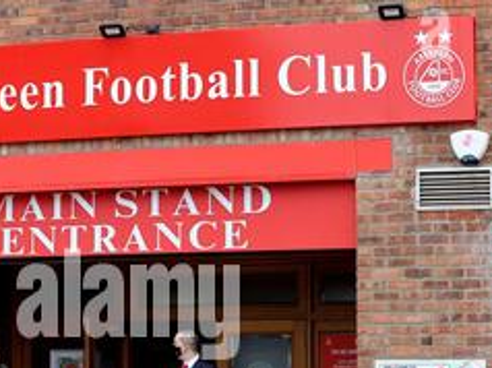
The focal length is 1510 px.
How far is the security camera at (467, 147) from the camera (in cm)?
1094.5
